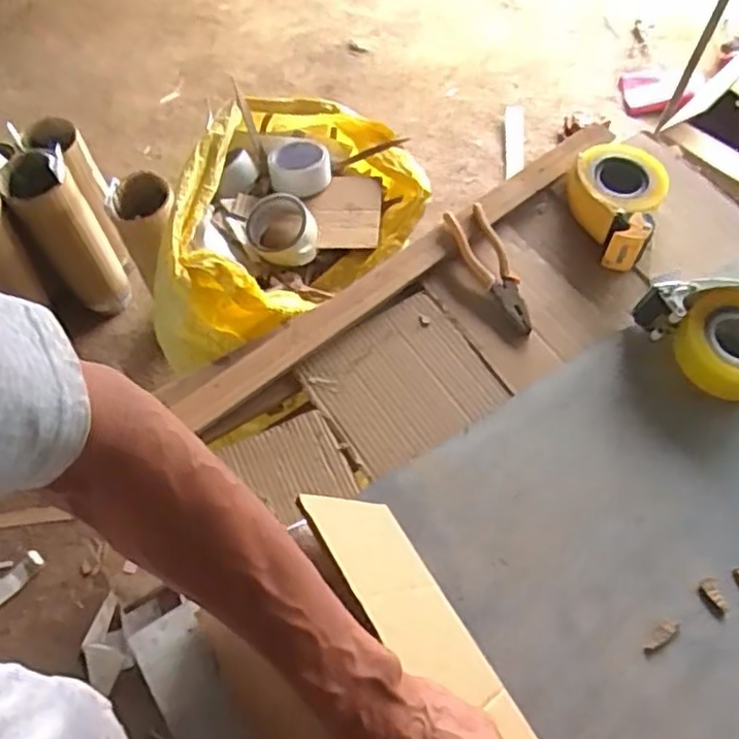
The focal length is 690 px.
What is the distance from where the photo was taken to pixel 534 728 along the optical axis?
639 mm

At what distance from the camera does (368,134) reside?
41.70 inches

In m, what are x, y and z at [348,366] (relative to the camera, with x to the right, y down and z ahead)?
(-0.025, -0.003, 0.820)

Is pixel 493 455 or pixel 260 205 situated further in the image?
pixel 260 205

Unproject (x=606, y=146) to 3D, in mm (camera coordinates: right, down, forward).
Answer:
(320, -302, 935)

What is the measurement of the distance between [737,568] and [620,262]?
1.267 feet

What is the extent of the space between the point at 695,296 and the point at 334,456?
1.477 ft

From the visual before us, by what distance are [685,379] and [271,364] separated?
484mm

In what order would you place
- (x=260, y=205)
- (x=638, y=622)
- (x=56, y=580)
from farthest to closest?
(x=56, y=580) > (x=260, y=205) > (x=638, y=622)

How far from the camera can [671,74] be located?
209.5 centimetres

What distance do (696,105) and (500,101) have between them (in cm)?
64.1

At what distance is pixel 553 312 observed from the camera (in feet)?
2.866

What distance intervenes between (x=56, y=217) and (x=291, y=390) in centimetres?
84.1

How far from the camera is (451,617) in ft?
2.123

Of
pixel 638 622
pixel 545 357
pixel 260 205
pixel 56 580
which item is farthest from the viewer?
pixel 56 580

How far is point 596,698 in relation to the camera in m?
0.652

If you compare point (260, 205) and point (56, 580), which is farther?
point (56, 580)

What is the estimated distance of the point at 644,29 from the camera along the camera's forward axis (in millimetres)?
2160

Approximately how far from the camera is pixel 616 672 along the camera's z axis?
662mm

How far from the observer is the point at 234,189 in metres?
1.056

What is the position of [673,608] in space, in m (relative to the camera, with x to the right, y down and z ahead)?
(0.302, 0.238, 0.687)

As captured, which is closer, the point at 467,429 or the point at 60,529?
the point at 467,429

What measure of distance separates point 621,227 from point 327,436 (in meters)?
0.447
